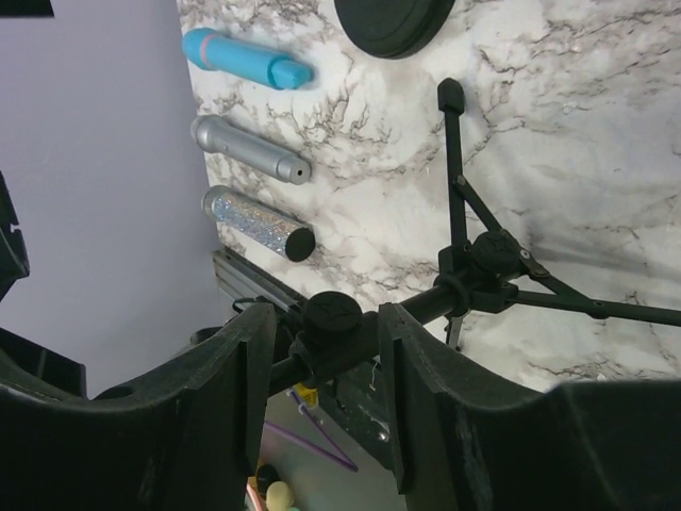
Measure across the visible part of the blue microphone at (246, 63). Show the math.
True size ~ 3.4 cm
Edges: (242, 77), (253, 42)
Size in pixels = sqrt((253 - 242)**2 + (77 - 42)**2) = 37 px
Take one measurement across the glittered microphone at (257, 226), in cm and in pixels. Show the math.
True size ~ 3.8 cm
Edges: (252, 237), (266, 208)
Size in pixels = sqrt((266 - 252)**2 + (237 - 208)**2) = 32 px
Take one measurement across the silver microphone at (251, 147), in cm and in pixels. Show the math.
True size ~ 3.3 cm
Edges: (245, 164), (256, 137)
Size in pixels = sqrt((256 - 245)**2 + (164 - 137)**2) = 29 px
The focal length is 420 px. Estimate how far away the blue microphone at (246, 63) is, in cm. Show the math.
Distance = focal length * true size / size in pixels = 420 * 3.4 / 37 = 38.6 cm
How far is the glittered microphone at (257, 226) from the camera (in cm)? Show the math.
Distance = focal length * true size / size in pixels = 420 * 3.8 / 32 = 49.9 cm
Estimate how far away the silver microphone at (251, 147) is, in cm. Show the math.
Distance = focal length * true size / size in pixels = 420 * 3.3 / 29 = 47.8 cm
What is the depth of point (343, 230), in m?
0.400
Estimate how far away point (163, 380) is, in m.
0.081
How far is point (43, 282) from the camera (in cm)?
62.2
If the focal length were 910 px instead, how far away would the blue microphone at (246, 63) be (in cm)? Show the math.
Distance = focal length * true size / size in pixels = 910 * 3.4 / 37 = 83.6 cm
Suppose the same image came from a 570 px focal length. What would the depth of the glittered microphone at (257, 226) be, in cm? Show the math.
Distance = focal length * true size / size in pixels = 570 * 3.8 / 32 = 67.7 cm
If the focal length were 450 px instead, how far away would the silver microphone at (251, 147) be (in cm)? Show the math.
Distance = focal length * true size / size in pixels = 450 * 3.3 / 29 = 51.2 cm
